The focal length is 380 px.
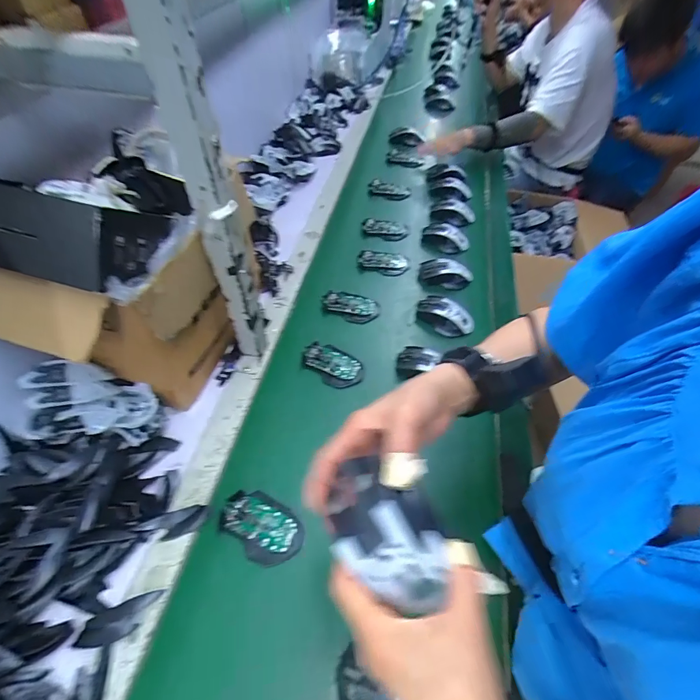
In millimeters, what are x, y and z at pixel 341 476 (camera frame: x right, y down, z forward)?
(-7, 98, 293)

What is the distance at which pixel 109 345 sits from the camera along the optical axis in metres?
0.514

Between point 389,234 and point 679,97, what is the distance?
149.7 centimetres

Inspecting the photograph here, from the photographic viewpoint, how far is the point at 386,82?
1.645m

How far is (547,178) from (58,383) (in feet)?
5.202

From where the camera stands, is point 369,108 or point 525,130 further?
point 369,108

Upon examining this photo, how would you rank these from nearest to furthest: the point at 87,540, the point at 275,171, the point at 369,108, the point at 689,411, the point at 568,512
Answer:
the point at 689,411
the point at 568,512
the point at 87,540
the point at 275,171
the point at 369,108

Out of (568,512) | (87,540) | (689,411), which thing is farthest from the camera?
(87,540)

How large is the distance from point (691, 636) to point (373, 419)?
0.208 meters

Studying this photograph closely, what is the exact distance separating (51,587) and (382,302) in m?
0.663

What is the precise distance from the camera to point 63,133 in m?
0.515

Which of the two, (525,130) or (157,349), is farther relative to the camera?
(525,130)

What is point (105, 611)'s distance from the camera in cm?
44.2

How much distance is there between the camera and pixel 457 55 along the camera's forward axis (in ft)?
5.291

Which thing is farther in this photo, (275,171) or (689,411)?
(275,171)

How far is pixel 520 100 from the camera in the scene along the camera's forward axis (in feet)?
4.621

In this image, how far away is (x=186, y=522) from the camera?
51.5 centimetres

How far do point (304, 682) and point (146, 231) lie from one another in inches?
22.41

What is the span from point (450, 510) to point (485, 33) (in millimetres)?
1636

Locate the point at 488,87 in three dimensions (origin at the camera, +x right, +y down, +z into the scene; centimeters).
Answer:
(59.5, -112.5, 162.9)

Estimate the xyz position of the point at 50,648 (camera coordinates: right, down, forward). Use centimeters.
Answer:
(-34.0, 33.9, 43.2)

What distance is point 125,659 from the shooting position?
1.408 feet

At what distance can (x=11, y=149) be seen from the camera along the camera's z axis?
1.751 feet
